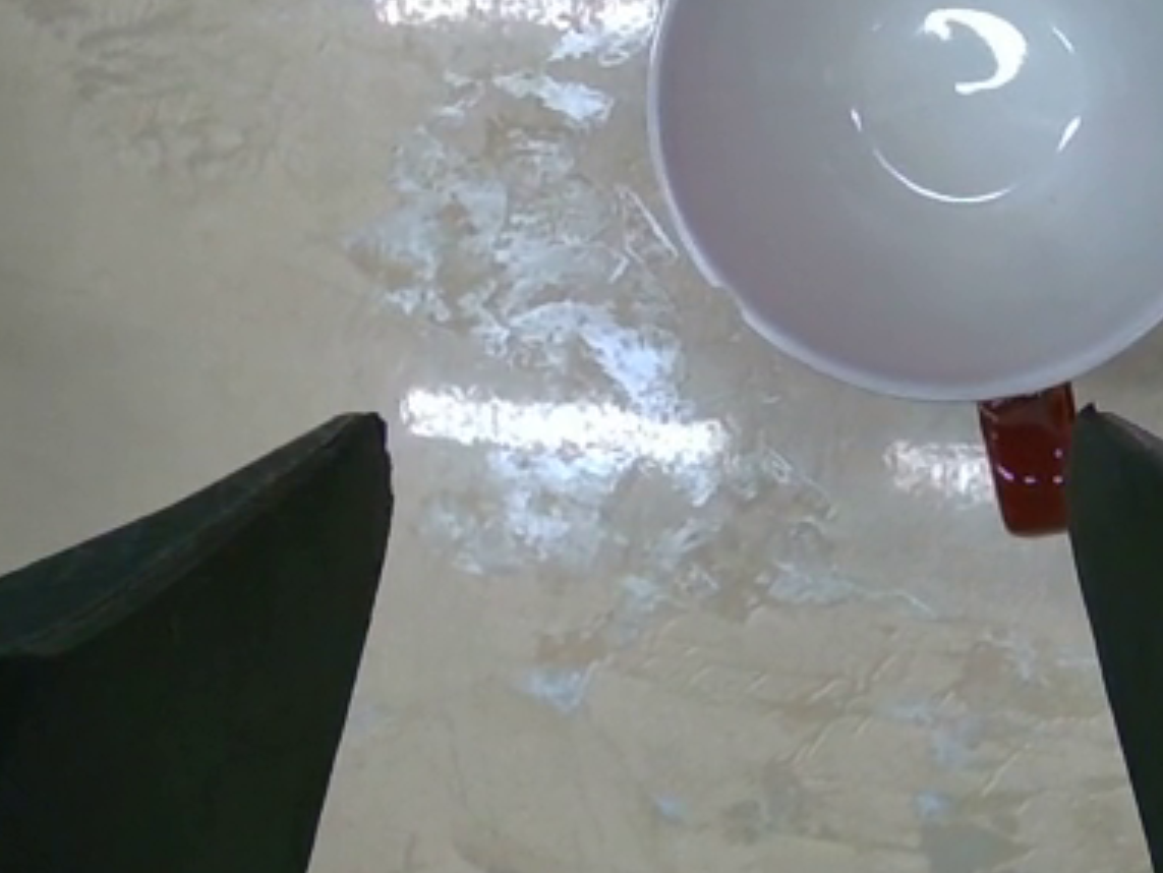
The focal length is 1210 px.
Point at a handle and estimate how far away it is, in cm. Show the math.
Pixel: (1027, 431)
Edge pixels: (1023, 397), (1055, 534)
Size in the image = √((1055 − 1023)² + (534 − 397)²) = 141 px
True size ≈ 2.8 cm
Distance = focal length × true size ÷ size in the image = 1210 × 2.8 ÷ 141 = 24.0 cm
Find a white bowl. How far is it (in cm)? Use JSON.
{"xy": [960, 77], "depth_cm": 29.4}
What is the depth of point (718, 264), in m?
0.23
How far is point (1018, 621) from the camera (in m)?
0.31
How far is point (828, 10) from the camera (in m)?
0.28
